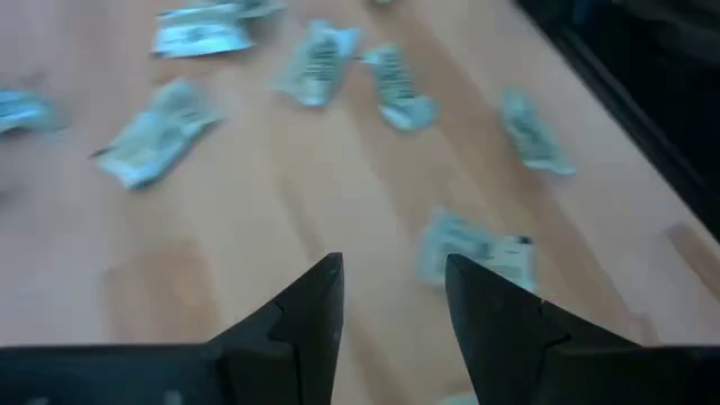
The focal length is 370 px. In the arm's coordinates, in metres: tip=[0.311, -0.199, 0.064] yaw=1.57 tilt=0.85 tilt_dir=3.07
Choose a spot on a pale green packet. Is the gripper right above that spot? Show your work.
Pale green packet: at (408, 108)
Where the gripper would land: (377, 309)
Error right in the image ≈ 0.017 m
Error up in the image ≈ 0.100 m
Image right, in the arm's axes = (cos(yaw), sin(yaw)) = (cos(1.57), sin(1.57)) = (0.001, 1.000)
Image up, in the arm's axes = (-sin(yaw), cos(yaw)) = (-1.000, 0.001)
Move = error right × image right + error up × image up = 0.017 × (0.001, 1.000) + 0.100 × (-1.000, 0.001) = (-0.100, 0.017) m
Goal = tip + move = (0.311, -0.199) + (-0.100, 0.017) = (0.211, -0.182) m
Length of the move = √((-0.100)² + 0.017²) = 0.101 m
Lined up (within 0.02 m)? 0.101 ≥ 0.02, so no
